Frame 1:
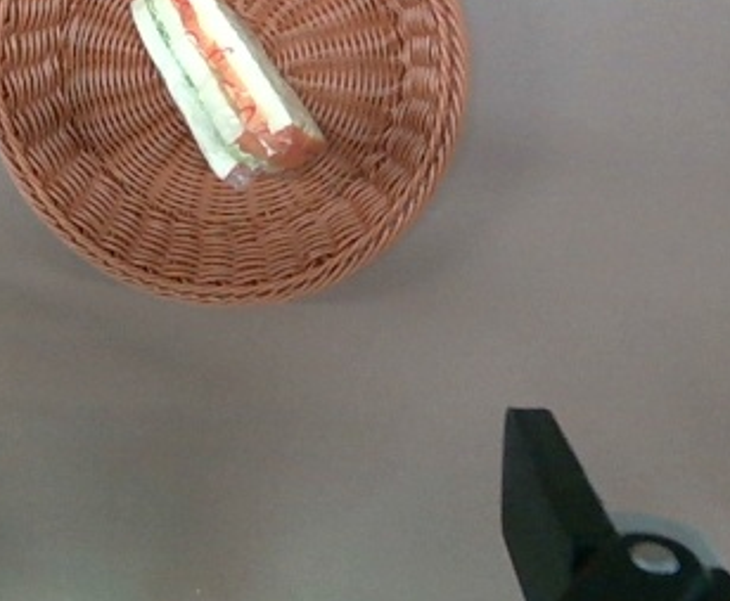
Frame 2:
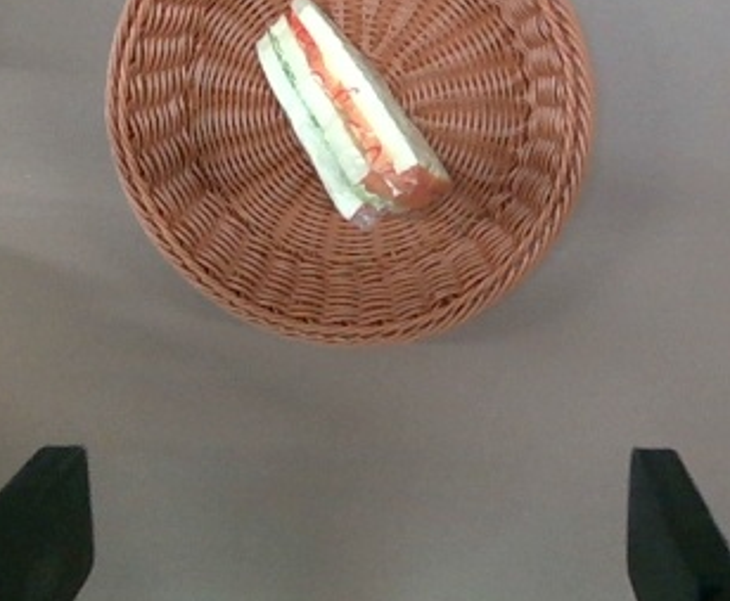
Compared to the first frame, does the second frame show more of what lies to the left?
yes
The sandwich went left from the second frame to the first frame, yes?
yes
